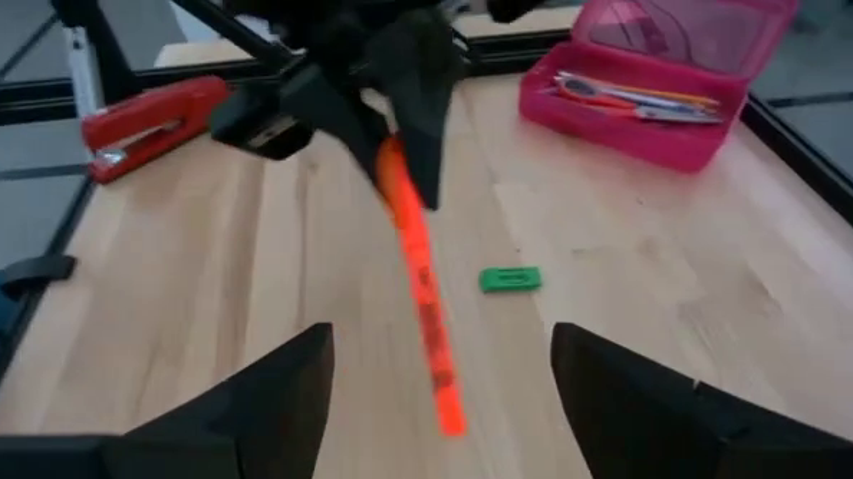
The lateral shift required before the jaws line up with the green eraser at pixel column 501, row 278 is 0.076 m right.
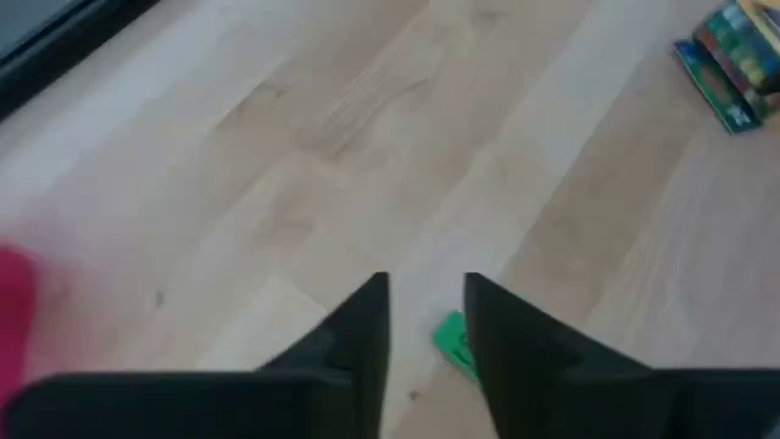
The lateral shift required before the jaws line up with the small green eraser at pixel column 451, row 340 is 0.017 m right.
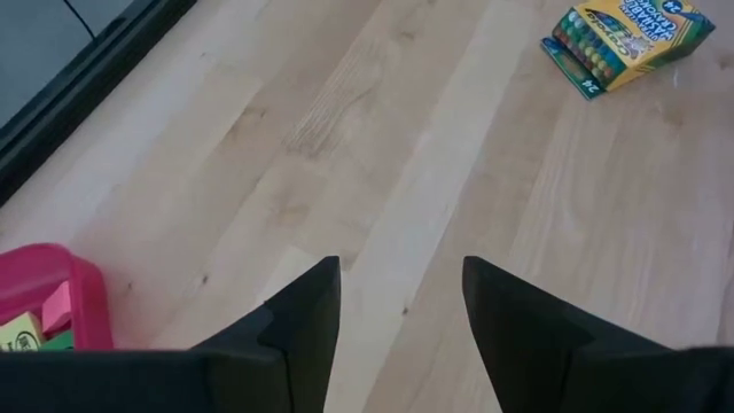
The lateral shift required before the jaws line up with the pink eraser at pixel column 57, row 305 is 0.201 m left.
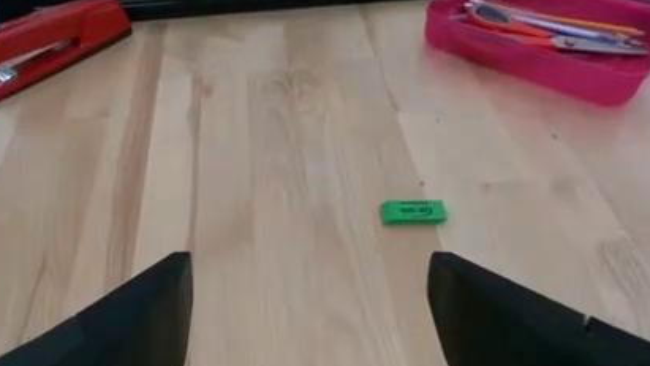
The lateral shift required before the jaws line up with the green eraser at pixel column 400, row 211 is 0.099 m right.
